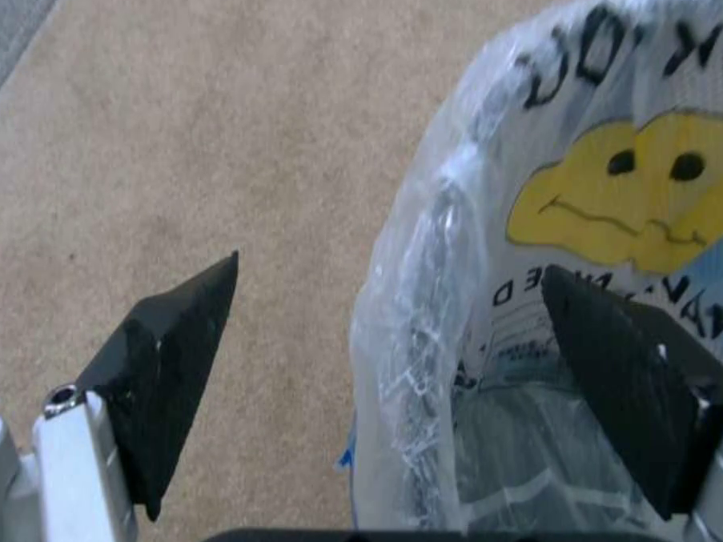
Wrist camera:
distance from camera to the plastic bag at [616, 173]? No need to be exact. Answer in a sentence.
The range from the camera to the plastic bag at [616, 173] is 0.18 meters.
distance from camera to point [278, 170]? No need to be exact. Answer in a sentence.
The range from the camera to point [278, 170] is 0.44 meters.
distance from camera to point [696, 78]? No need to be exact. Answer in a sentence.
The range from the camera to point [696, 78] is 0.16 meters.
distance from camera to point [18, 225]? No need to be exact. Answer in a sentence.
The range from the camera to point [18, 225] is 0.43 meters.
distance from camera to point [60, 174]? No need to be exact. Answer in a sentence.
The range from the camera to point [60, 174] is 0.45 meters.
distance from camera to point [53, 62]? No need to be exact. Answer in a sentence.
The range from the camera to point [53, 62] is 0.51 meters.
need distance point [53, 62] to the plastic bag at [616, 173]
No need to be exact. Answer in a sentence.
As the crow flies, point [53, 62] to the plastic bag at [616, 173] is 0.64 meters.
